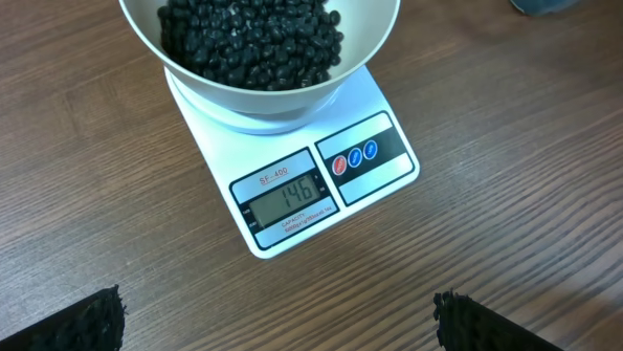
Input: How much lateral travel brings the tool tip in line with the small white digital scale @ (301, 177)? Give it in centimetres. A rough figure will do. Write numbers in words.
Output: one centimetre right
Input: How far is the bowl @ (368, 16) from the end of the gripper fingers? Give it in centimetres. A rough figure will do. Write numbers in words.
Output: twenty-one centimetres
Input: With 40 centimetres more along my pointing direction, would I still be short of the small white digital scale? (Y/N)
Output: N
